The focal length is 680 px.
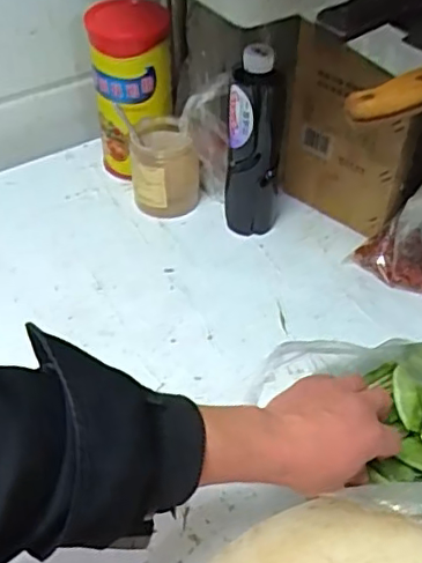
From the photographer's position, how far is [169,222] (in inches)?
35.51

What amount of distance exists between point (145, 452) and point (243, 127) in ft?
1.571

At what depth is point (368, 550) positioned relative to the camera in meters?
0.525

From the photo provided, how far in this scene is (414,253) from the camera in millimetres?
798

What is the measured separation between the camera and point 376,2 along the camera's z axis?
599 millimetres

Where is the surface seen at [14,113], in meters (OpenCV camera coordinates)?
(-0.276, -0.234, 0.994)

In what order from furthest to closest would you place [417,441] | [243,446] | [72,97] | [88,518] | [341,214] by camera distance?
[72,97]
[341,214]
[417,441]
[243,446]
[88,518]

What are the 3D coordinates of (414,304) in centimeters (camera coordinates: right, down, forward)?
(24.2, 2.7, 79.8)

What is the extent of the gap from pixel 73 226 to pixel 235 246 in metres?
0.211

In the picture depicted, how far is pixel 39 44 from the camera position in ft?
3.342

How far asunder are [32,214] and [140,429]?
57.6cm

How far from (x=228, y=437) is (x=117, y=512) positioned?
92mm

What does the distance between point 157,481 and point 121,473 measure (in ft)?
0.087

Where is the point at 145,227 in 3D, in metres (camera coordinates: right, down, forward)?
(-0.085, -0.069, 0.893)

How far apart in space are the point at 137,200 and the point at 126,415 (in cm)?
55.2

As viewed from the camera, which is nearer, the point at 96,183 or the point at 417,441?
the point at 417,441

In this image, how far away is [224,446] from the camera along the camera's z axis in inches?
16.85

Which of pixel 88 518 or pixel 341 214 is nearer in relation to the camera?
pixel 88 518

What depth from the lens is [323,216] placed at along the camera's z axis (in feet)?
3.010

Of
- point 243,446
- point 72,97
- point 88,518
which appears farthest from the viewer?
point 72,97

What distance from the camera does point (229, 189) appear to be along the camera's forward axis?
2.769 ft

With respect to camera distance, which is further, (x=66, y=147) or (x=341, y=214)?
(x=66, y=147)

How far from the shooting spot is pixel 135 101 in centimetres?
87.6
